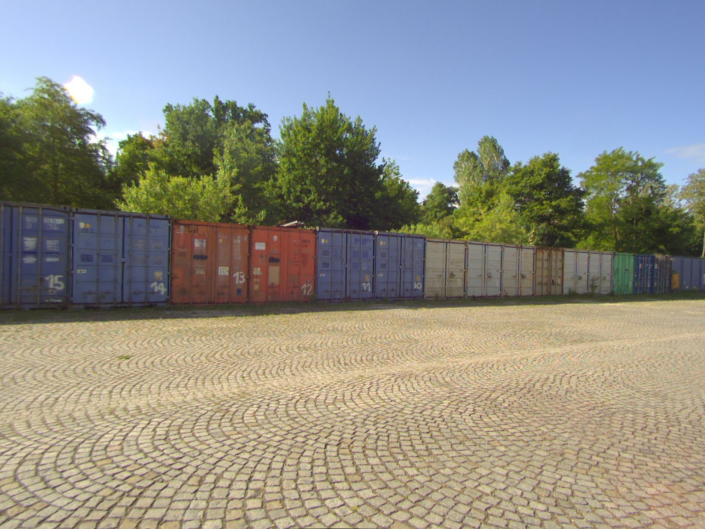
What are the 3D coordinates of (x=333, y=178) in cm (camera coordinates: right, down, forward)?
(-178, -745, 3925)

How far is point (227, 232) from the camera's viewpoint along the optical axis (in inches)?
537

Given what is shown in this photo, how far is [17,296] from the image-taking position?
1070 cm

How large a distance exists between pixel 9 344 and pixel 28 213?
18.0 feet

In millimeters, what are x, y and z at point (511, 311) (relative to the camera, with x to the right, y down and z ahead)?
(5045, 1452, 13961)

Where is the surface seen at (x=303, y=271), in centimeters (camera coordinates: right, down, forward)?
(-172, 23, 1515)

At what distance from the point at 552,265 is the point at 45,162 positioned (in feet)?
114

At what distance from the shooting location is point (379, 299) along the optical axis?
16.2 meters

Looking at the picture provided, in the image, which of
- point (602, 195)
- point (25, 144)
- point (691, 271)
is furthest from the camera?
point (602, 195)

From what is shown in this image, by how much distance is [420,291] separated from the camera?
18.2 m

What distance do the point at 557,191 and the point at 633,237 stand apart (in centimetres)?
1333

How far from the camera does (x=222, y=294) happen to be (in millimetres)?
13594

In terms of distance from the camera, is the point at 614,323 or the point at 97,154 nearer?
the point at 614,323

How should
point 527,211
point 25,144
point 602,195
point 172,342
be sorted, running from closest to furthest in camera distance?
1. point 172,342
2. point 25,144
3. point 527,211
4. point 602,195

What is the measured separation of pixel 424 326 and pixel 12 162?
29.1 m

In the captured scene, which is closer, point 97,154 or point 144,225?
point 144,225

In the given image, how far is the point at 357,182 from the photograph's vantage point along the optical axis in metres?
36.7

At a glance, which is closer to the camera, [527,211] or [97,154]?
[97,154]

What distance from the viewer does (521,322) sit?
38.8 feet

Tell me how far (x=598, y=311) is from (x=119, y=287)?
15.5 metres

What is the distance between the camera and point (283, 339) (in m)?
8.20

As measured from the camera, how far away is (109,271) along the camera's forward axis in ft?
38.8

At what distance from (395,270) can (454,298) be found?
2827mm
